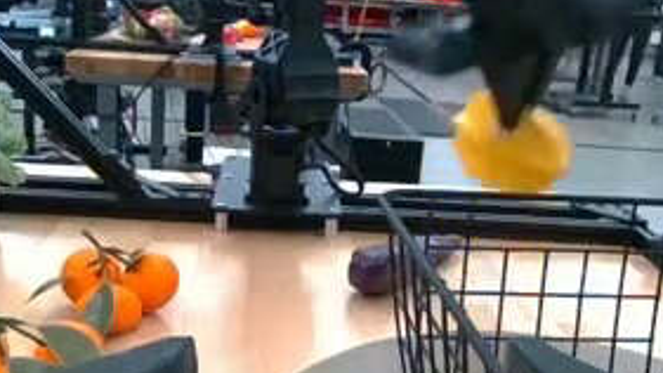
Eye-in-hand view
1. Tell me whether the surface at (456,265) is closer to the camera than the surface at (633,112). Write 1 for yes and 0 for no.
1
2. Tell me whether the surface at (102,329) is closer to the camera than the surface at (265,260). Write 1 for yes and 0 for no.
1
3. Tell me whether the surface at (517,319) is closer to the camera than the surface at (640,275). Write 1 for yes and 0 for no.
1
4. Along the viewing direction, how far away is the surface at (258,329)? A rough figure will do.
About 21 inches.
